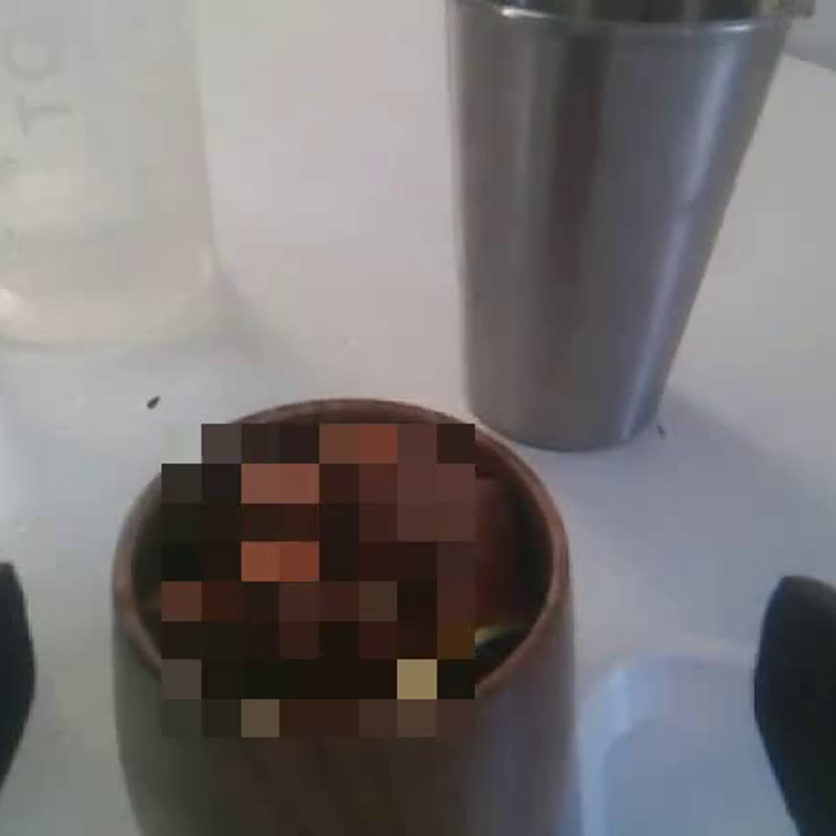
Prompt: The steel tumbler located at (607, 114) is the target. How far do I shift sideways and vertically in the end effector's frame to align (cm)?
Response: 4.5 centimetres right, then 6.4 centimetres up

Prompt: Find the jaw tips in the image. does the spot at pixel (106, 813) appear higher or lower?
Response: lower

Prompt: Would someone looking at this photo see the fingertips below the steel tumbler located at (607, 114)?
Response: yes

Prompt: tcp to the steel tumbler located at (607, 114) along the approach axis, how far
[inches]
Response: 4.0 inches

